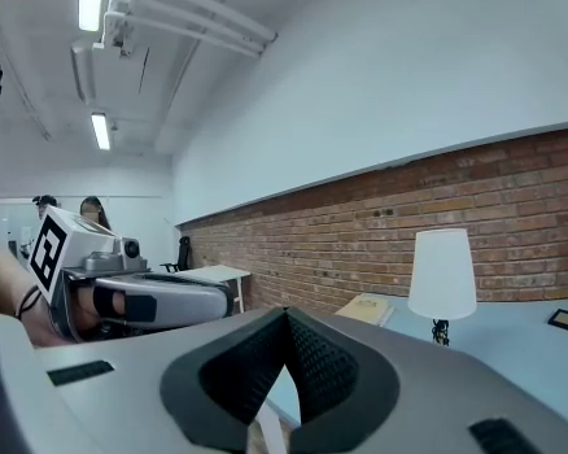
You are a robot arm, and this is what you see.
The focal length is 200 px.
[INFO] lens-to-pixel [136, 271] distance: 0.17 m
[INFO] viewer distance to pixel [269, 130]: 1.42 m
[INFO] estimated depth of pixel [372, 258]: 1.01 m
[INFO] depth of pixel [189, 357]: 0.06 m
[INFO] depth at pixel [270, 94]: 1.38 m
